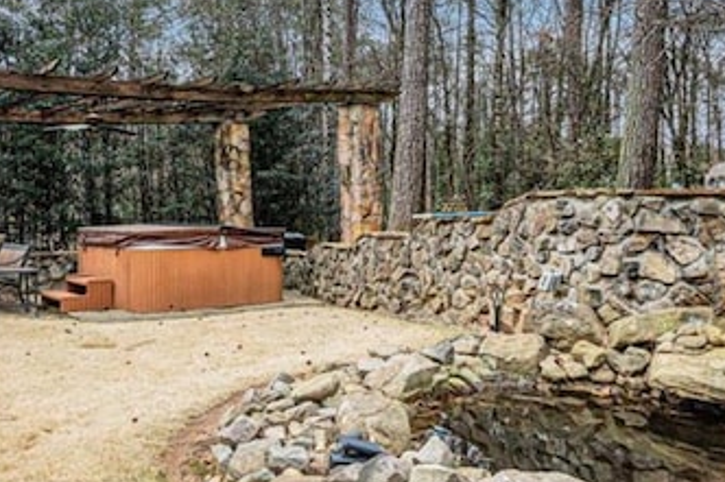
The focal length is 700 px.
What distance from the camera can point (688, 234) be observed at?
4.68 meters

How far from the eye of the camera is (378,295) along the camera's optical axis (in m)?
7.77

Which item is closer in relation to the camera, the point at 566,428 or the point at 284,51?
the point at 566,428

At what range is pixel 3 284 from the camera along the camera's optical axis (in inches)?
340

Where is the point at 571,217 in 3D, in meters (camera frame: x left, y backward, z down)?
(-1.56, -5.26, -0.18)

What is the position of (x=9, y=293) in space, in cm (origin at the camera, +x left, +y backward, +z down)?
(453, -908, 67)

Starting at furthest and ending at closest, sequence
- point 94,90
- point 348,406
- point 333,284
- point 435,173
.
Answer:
1. point 435,173
2. point 333,284
3. point 94,90
4. point 348,406

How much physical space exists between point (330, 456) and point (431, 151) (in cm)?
1055

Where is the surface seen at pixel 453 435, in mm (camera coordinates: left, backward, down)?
(-435, -3394, 930)

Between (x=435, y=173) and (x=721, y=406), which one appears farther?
(x=435, y=173)

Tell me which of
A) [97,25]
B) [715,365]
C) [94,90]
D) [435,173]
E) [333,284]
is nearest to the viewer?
[715,365]

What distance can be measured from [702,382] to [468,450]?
1524 mm

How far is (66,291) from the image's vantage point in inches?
326

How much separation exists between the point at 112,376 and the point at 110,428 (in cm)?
118

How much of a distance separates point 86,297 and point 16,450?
4.69 meters

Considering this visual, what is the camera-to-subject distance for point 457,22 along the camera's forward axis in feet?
40.2

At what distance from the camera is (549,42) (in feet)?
36.5

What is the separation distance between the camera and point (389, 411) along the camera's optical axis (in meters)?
3.18

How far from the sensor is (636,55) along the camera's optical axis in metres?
6.04

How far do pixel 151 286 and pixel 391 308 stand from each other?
264 cm

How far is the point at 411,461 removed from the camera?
2577mm

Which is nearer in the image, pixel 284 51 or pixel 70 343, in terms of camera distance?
pixel 70 343

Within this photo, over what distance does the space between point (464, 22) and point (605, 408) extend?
9.34 meters
